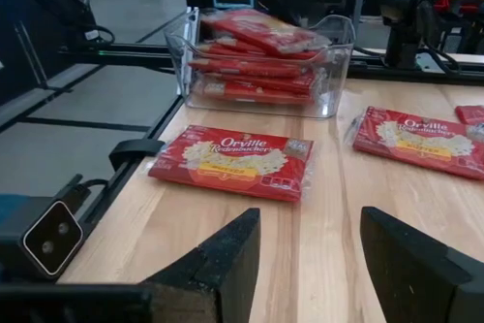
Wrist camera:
In the gripper's forward direction, the gap from the tips to the basket at x=326, y=86 measures 33.4 centimetres.
The in-plane displacement between the gripper axis and the basket at x=326, y=86 amounts to 5.3 centimetres right and 0.6 centimetres up.
